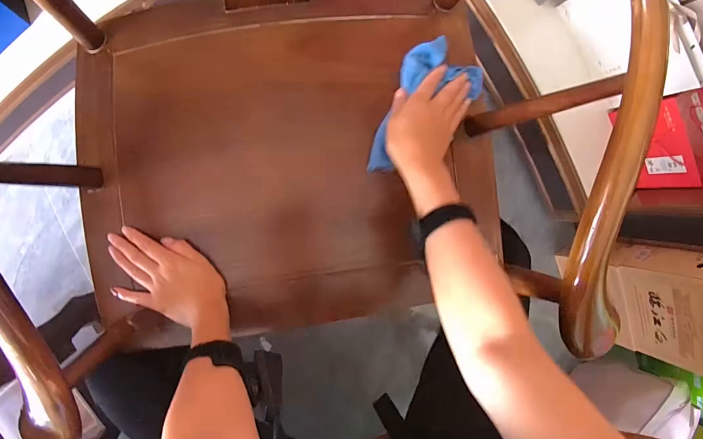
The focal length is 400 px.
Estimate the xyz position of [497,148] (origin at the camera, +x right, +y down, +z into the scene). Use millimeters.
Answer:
(389, -196, 1013)

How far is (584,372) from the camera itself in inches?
37.84

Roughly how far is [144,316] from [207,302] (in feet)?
0.347

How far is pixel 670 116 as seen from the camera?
2.156 feet

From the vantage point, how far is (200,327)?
401 millimetres

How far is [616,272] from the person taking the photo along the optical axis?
809 millimetres

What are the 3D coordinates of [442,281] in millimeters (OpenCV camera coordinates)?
(85, 58, 365)

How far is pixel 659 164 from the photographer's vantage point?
0.746 m

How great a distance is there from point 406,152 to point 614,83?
23.4cm

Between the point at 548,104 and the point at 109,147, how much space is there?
0.512m

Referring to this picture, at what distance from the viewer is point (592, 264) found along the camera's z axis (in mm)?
300

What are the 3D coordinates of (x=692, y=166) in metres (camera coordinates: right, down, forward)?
(0.754, -0.141, 0.646)

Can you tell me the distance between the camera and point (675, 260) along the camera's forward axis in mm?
660

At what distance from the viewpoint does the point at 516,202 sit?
1.018 meters

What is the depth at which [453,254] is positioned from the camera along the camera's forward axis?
1.204ft
